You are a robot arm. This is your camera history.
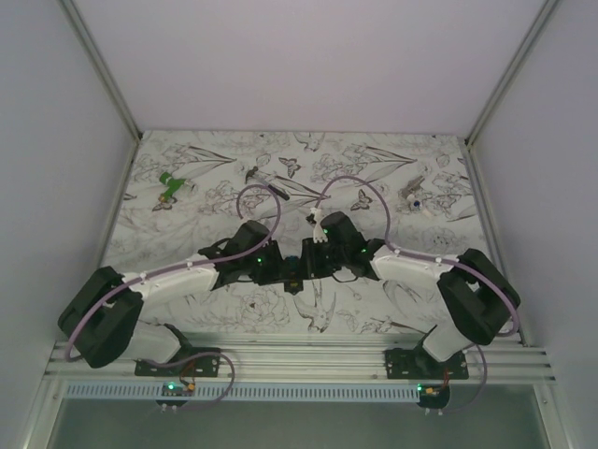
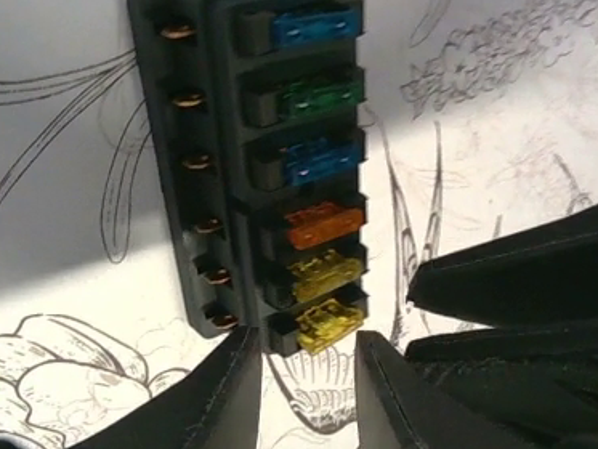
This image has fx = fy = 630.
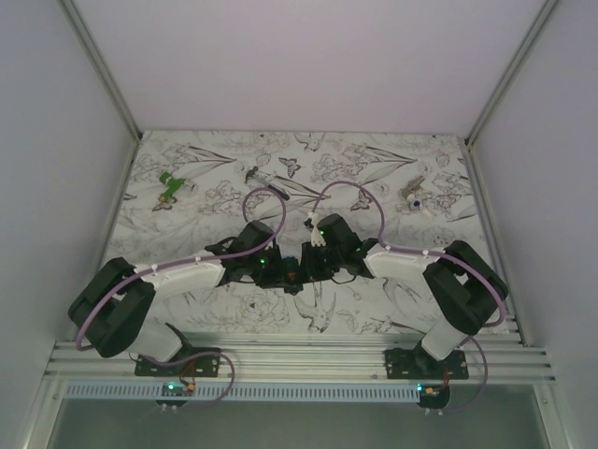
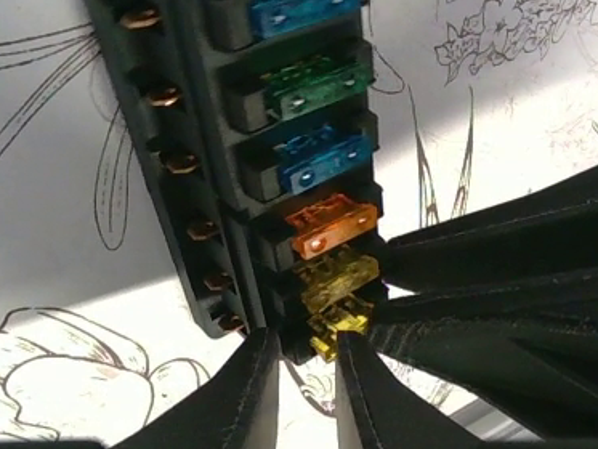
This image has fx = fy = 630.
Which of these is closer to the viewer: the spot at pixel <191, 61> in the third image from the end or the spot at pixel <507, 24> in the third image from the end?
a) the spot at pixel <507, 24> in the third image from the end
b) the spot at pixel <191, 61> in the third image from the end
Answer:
b
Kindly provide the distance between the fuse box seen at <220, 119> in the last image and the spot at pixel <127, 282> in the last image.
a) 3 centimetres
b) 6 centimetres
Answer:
b
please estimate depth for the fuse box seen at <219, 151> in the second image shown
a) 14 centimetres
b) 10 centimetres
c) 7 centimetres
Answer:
a
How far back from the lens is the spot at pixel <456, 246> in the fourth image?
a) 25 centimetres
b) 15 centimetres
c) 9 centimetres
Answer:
b
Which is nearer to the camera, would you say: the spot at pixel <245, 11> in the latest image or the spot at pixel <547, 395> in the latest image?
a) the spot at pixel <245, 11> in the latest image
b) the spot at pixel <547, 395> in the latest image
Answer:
a
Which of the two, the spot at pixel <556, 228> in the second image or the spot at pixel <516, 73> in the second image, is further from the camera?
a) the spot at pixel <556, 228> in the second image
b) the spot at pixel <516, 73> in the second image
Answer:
b
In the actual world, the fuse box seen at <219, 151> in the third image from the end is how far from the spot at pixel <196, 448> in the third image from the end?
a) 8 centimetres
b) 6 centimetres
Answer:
a
